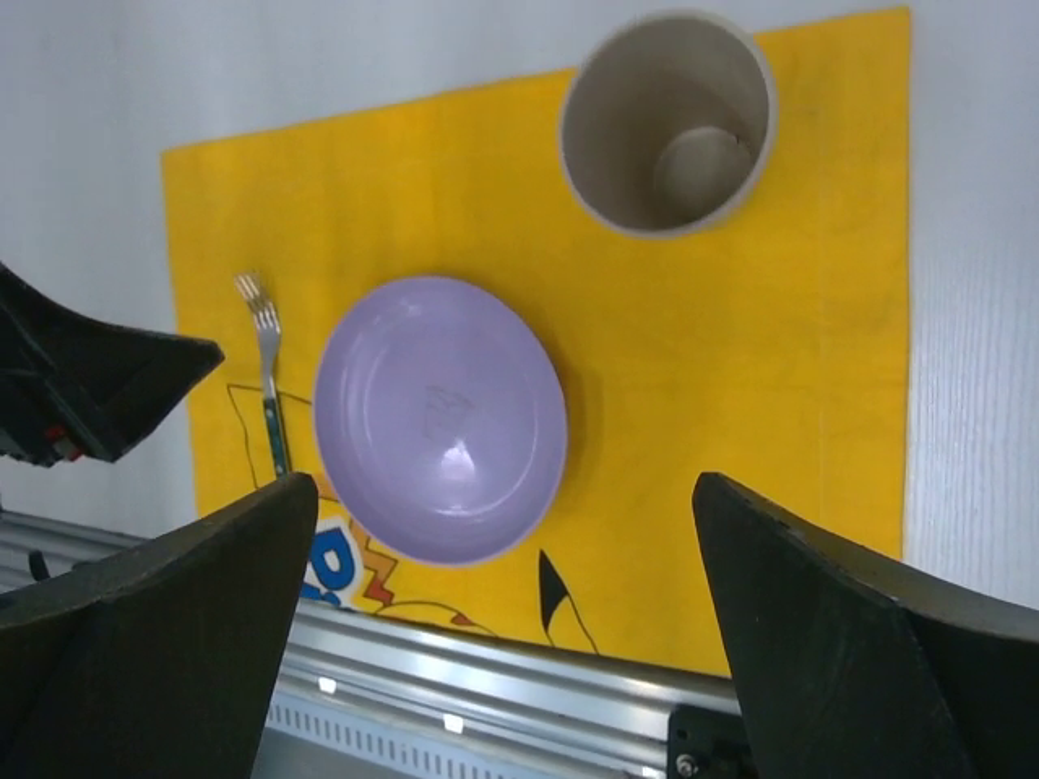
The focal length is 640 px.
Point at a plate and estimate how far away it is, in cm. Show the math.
Location: (442, 409)
Edge pixels: (405, 280), (475, 560)
Span in pixels = √((475 - 405)² + (560 - 280)²) = 289 px
True span ≈ 19.7 cm
Distance from the camera = focal length × true span / span in pixels = 640 × 19.7 / 289 = 43.6 cm
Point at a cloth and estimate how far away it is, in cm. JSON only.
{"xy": [741, 349], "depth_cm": 37.2}
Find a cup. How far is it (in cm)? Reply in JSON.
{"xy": [669, 109], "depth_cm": 33.2}
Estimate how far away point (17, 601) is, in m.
0.075
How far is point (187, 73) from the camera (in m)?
0.511
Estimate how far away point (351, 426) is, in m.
0.478
